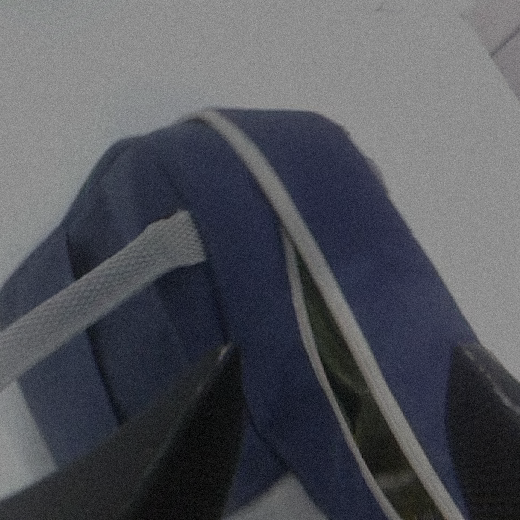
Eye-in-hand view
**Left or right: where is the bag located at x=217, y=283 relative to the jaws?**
left

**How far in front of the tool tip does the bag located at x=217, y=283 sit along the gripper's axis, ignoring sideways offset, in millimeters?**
62 millimetres

